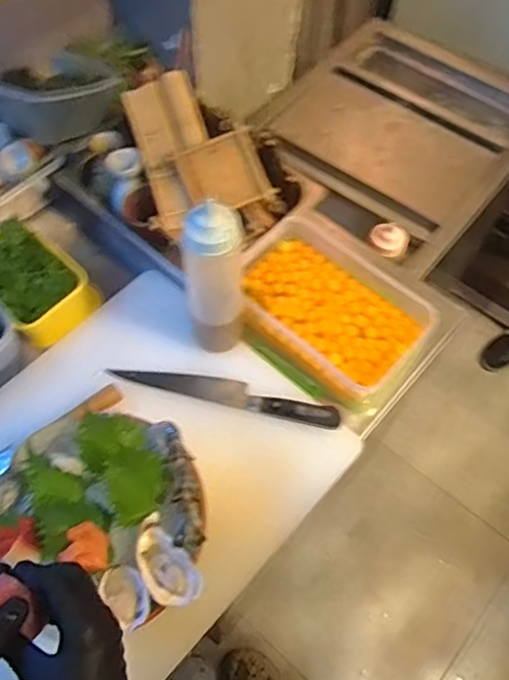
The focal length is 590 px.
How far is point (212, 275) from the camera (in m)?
0.656
